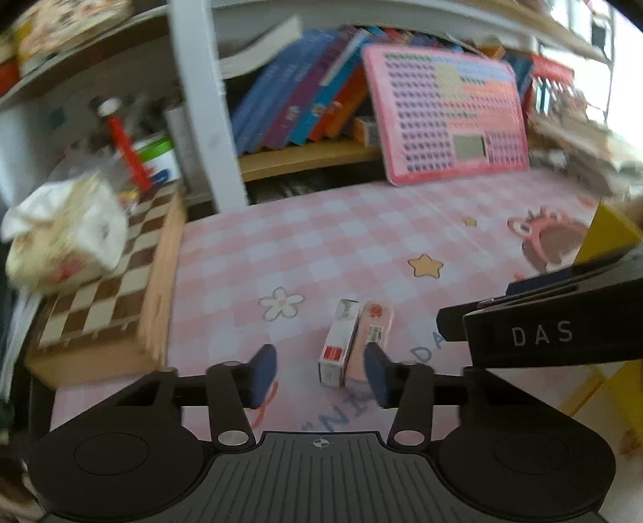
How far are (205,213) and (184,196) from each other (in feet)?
0.145

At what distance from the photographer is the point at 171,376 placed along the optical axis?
0.276 feet

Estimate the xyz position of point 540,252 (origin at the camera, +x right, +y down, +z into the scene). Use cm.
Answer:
(25.3, -2.9, 28.1)

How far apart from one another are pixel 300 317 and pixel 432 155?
0.318 m

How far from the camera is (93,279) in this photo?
0.224 meters

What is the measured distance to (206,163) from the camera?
0.337 meters

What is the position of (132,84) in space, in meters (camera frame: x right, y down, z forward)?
(-0.392, -0.396, 0.425)

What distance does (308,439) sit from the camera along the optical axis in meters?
0.060

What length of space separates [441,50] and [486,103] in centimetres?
11.7

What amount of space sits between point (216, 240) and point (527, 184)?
0.495 metres

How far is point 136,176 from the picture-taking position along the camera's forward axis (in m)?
0.331

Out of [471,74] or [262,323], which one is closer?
[262,323]

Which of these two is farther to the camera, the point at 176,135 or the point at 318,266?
the point at 176,135

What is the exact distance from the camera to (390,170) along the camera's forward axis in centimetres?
38.8

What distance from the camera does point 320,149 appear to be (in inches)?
16.74

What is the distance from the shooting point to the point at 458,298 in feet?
0.801

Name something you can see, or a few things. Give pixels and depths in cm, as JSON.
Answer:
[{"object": "pink eraser", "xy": [372, 334], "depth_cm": 20.4}, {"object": "small white box", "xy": [337, 341], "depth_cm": 19.0}, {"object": "pink checked table mat", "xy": [321, 241], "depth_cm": 31.8}]

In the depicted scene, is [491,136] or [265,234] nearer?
[265,234]
